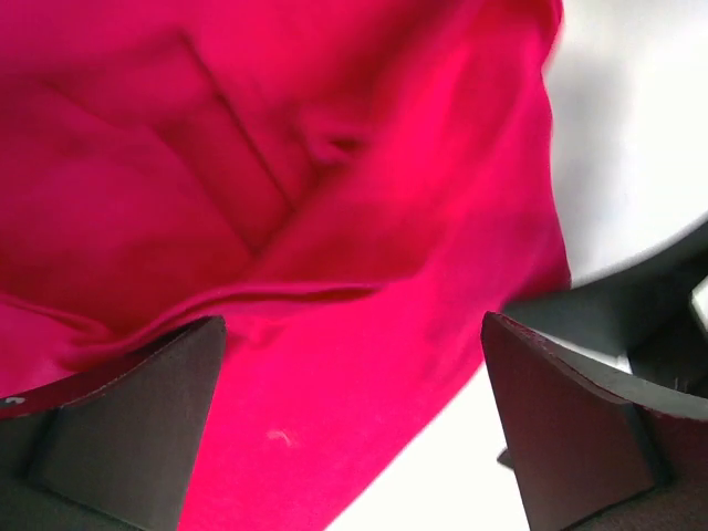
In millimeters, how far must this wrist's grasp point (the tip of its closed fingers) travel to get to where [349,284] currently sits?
25

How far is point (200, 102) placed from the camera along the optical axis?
13.2 centimetres

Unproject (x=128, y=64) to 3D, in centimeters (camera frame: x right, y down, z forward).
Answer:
(-6.3, -5.8, 11.9)

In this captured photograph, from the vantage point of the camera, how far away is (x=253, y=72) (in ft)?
0.448

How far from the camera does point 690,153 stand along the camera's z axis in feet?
0.951

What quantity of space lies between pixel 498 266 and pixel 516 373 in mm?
110

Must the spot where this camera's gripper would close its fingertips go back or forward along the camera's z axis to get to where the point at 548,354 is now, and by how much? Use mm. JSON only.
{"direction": "back", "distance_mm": 48}

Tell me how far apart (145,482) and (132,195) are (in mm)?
82

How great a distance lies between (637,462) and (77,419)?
0.091 meters

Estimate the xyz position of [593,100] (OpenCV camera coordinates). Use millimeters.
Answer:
(125, -91, 226)

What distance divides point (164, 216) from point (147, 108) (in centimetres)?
3.2

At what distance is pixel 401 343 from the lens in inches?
8.22

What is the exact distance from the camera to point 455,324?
217 millimetres

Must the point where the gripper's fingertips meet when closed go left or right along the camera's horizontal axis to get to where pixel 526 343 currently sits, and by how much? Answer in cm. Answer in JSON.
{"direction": "right", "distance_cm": 4.5}

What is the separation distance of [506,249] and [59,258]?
18.8 centimetres

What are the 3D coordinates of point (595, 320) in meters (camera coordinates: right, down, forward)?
(0.128, 0.026, 0.231)

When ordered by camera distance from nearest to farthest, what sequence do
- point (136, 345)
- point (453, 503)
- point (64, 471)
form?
point (64, 471)
point (136, 345)
point (453, 503)

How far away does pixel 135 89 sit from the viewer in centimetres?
12.2

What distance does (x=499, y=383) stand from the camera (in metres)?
0.131

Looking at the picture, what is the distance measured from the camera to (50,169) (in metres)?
0.121

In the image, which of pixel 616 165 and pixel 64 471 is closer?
pixel 64 471

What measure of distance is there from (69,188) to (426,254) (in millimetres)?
134

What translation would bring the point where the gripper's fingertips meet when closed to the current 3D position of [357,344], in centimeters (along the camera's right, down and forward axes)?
(0.2, 1.6, 4.8)

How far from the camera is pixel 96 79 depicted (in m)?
0.118

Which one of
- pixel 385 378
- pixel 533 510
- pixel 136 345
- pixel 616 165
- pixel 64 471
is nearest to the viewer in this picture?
pixel 64 471

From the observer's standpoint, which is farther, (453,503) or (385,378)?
(453,503)
